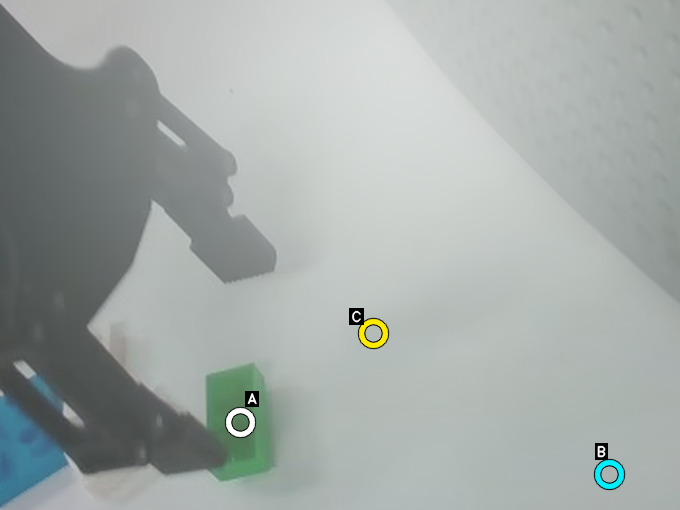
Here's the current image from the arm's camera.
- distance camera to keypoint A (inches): 13
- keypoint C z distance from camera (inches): 14
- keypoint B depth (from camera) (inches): 12
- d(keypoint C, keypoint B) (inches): 3
